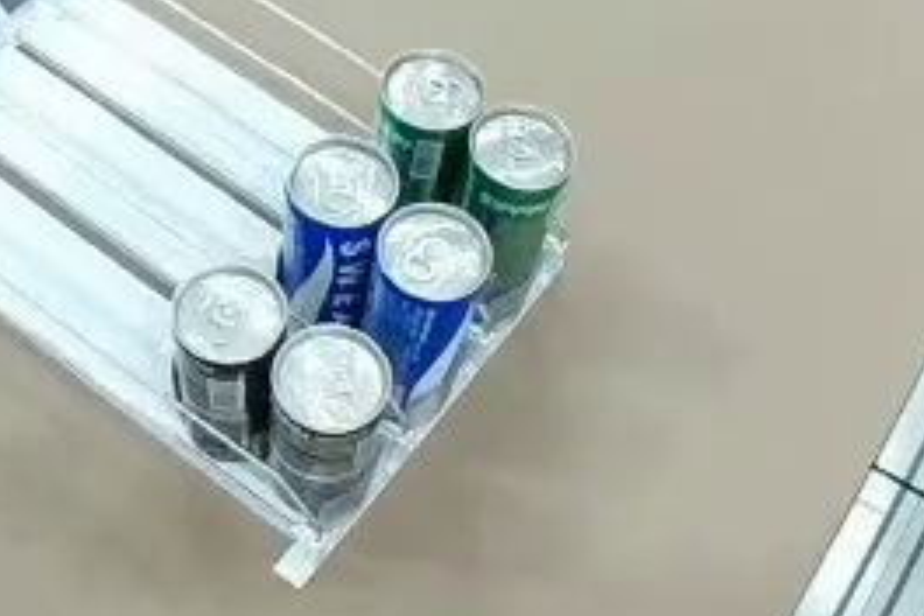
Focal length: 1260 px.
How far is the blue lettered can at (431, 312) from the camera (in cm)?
57.9
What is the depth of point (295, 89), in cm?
76.1
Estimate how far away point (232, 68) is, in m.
0.76
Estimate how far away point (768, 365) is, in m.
0.72
